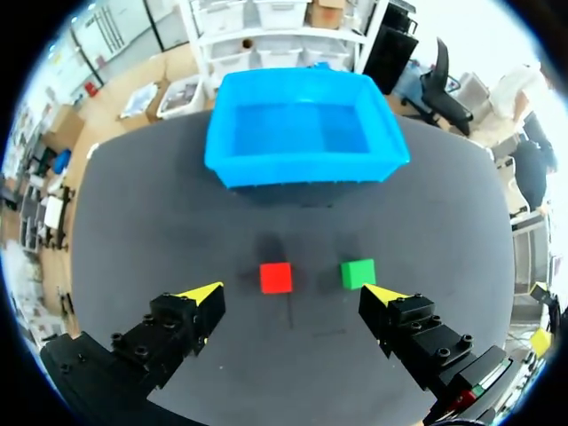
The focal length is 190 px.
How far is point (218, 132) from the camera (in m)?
0.183
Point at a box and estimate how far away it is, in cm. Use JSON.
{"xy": [305, 130], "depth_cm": 26.2}
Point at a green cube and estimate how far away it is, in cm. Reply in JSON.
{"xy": [357, 272], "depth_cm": 19.0}
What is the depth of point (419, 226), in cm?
23.9
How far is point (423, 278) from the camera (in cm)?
22.0
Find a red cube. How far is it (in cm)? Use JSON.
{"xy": [275, 276], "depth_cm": 18.4}
